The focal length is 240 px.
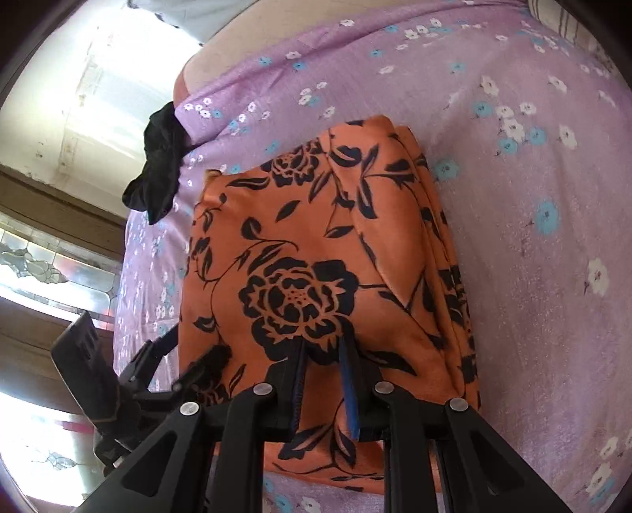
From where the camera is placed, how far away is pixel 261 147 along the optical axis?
11.70 inches

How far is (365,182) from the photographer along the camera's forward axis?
0.130 meters

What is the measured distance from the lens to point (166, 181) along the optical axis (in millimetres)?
452

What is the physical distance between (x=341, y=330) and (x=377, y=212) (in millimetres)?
64

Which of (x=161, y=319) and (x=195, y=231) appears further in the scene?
(x=161, y=319)

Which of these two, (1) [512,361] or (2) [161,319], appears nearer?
(1) [512,361]

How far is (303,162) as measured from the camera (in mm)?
173

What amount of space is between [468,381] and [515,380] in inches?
1.42

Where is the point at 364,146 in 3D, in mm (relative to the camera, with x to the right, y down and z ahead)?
(27, -79, 131)

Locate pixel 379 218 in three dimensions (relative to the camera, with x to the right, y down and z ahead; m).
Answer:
(0.031, -0.030, 0.122)

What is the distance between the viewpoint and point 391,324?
109 mm

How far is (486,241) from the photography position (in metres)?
0.128

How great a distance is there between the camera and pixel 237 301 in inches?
6.19

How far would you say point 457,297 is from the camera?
0.379 feet

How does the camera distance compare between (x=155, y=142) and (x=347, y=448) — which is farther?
(x=155, y=142)

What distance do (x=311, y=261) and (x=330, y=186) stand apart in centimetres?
5.3

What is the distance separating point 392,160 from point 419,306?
0.266 feet
